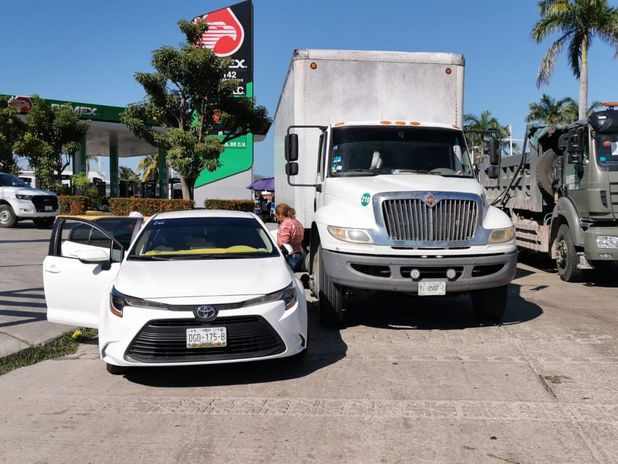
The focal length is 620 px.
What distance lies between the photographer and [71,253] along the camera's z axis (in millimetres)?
6284

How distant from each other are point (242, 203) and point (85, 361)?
79.3ft

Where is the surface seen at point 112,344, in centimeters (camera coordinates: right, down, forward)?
(-157, 90, 507)

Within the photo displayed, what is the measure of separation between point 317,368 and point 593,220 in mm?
6401

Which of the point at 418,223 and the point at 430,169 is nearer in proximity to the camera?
the point at 418,223

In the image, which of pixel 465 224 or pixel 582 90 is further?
pixel 582 90

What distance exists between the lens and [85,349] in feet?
21.9

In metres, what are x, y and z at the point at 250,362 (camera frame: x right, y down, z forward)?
(-0.55, 1.23, 5.91)

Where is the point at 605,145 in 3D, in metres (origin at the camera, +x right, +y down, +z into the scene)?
(4.76, -1.38, 9.83)

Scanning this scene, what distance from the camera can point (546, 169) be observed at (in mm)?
11840

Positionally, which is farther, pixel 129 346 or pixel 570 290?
pixel 570 290

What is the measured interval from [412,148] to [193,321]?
427cm

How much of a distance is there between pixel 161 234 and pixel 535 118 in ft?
161

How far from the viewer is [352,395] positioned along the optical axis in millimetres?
4916

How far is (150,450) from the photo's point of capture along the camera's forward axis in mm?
3936

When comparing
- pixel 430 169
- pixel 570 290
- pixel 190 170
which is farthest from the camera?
pixel 190 170

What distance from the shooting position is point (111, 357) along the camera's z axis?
509 centimetres

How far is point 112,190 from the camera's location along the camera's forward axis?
1645 inches

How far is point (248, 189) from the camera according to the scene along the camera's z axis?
1537 inches

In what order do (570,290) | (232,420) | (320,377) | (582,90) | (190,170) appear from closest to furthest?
(232,420) → (320,377) → (570,290) → (190,170) → (582,90)

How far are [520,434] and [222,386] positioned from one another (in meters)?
2.44

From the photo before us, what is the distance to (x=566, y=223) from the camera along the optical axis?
10.9 meters

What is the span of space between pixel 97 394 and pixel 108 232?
2.10 meters
